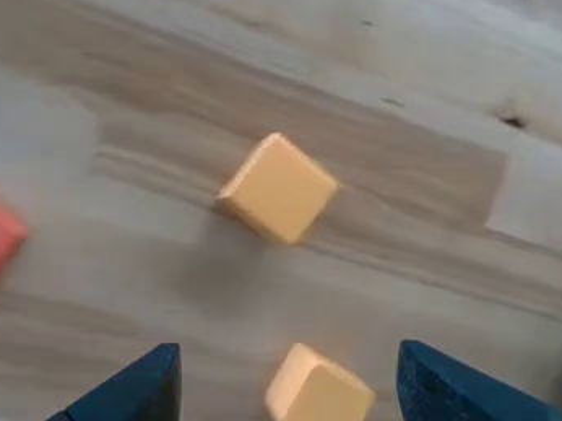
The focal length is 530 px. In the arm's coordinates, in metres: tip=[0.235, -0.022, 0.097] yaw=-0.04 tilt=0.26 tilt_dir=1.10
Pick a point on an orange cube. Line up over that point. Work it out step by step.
Orange cube: at (320, 400)
Where the gripper would land: (241, 285)
Gap right in the image ~ 0.029 m
Gap up in the image ~ -0.042 m
Image right, in the arm's axes = (cos(yaw), sin(yaw)) = (cos(-0.04), sin(-0.04)) = (0.999, -0.040)
Image up, in the arm's axes = (-sin(yaw), cos(yaw)) = (0.040, 0.999)
Move = gap right * image right + gap up * image up = 0.029 * (0.999, -0.040) + (-0.042) * (0.040, 0.999) = (0.027, -0.043) m
Target = tip + move = (0.235, -0.022) + (0.027, -0.043) = (0.262, -0.065) m
Length of the move = sqrt(0.027**2 + (-0.043)**2) = 0.051 m
Already lined up (within 0.02 m)? 0.051 >= 0.02, so no
